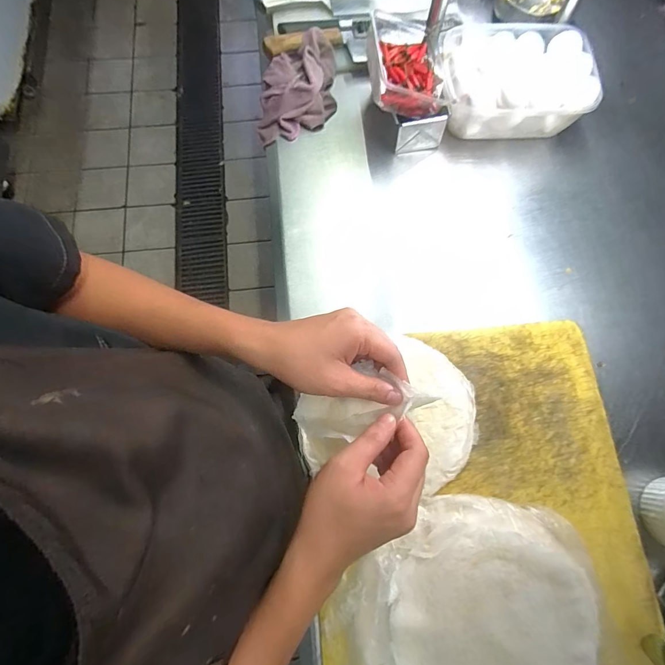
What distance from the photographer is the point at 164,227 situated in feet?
5.234

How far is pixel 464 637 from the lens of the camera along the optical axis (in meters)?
0.393

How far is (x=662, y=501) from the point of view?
0.471m

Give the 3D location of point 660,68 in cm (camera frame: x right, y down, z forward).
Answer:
(60.6, -48.9, 70.6)

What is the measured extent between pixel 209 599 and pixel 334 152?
0.623 meters

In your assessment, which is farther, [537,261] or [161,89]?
[161,89]

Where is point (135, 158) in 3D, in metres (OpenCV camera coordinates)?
(-0.850, -0.748, 1.674)

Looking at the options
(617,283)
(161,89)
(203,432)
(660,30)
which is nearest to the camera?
(203,432)

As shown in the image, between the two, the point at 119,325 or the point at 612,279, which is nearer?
the point at 119,325

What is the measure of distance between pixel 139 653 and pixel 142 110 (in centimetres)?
206.9

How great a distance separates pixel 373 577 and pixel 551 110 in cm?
68.8

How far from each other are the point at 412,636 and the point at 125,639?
0.330m

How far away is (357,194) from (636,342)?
1.558 ft

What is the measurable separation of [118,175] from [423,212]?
1560 mm

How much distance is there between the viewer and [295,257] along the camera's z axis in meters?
0.591

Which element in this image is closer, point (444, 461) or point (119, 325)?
point (119, 325)

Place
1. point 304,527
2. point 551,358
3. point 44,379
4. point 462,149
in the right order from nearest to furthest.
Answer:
point 44,379
point 304,527
point 551,358
point 462,149

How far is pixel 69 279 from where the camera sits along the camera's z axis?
0.307m

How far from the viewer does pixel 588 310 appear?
57.0 centimetres

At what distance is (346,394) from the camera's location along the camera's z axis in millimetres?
335

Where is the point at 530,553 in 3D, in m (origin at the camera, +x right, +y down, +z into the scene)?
(0.214, 0.239, 0.412)

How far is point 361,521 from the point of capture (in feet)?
0.960

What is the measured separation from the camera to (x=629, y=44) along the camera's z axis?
2.233 ft
